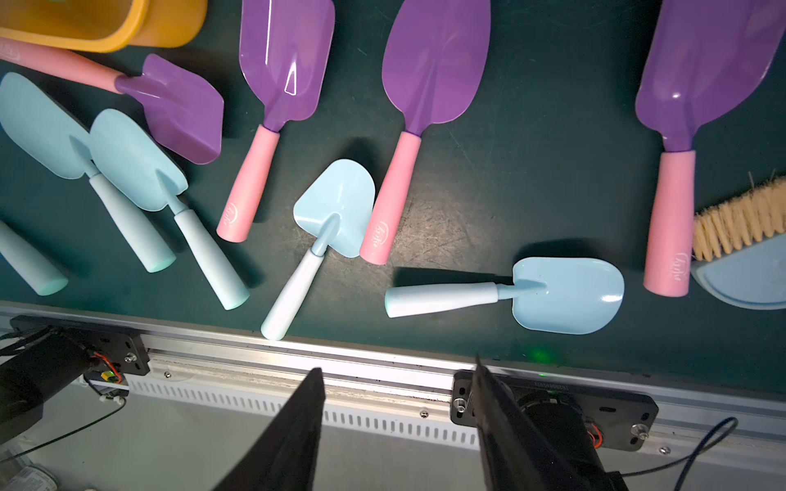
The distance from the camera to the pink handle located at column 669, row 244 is twenty centimetres.
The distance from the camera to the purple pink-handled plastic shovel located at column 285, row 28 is twenty centimetres.
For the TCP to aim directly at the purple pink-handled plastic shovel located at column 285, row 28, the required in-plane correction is eight centimetres left and twelve centimetres up.
